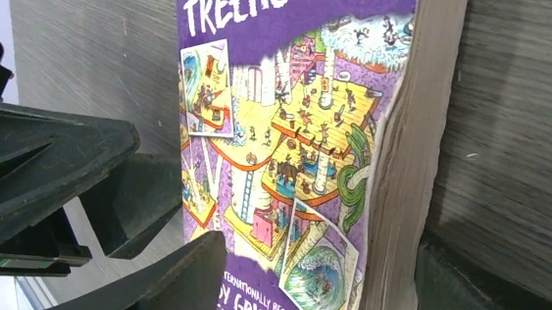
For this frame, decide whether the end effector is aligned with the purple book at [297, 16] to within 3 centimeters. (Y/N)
N
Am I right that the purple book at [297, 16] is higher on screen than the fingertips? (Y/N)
Y
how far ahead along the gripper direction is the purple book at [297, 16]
approximately 4.5 centimeters
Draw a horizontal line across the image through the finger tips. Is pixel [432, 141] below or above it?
above
